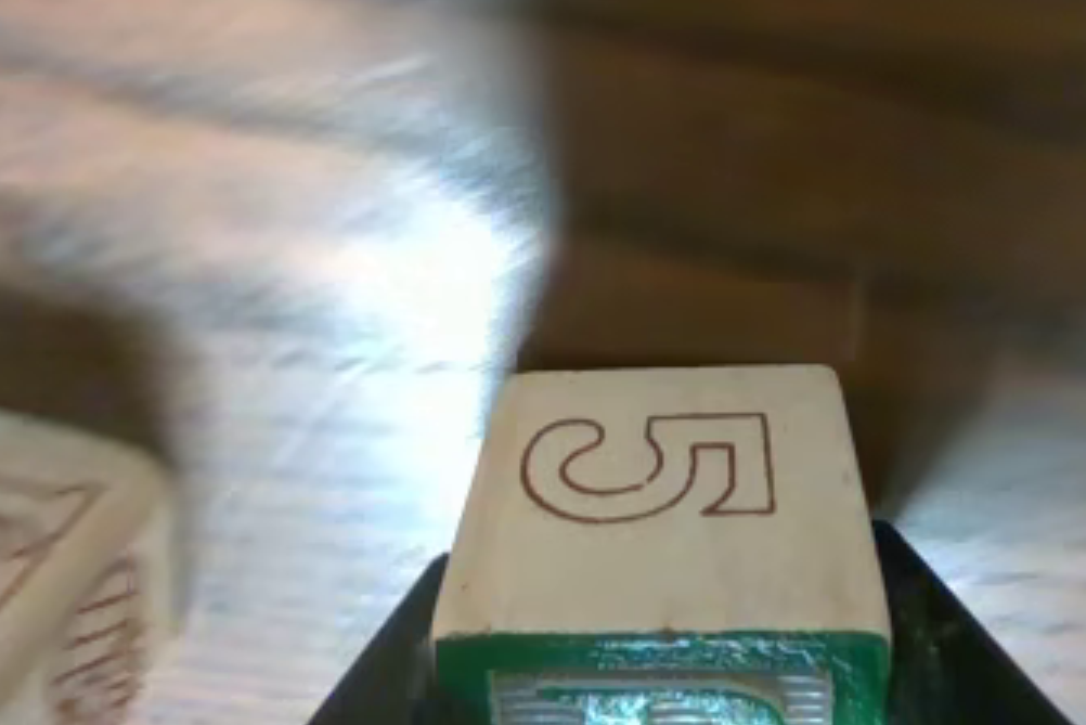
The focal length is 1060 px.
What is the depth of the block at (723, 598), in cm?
7.4
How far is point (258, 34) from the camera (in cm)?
8.6
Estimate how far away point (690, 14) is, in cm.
8.0
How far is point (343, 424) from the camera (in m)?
0.103
